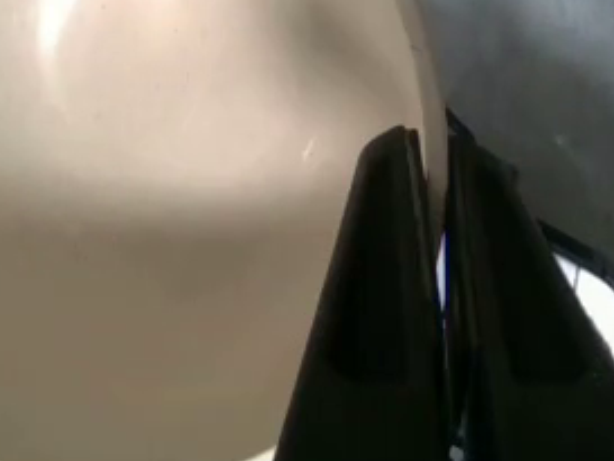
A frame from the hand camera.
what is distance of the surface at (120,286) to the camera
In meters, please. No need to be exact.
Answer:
That's 0.21 m.
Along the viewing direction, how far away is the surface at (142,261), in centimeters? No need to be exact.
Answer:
It's roughly 21 cm from the lens.
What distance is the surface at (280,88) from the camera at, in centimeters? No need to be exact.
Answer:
The depth is 19 cm.
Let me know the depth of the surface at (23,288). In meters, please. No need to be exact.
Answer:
About 0.20 m from the camera.
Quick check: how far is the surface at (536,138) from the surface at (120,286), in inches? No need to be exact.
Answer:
Roughly 20 in in a straight line.
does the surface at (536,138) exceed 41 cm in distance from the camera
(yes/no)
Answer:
Yes.
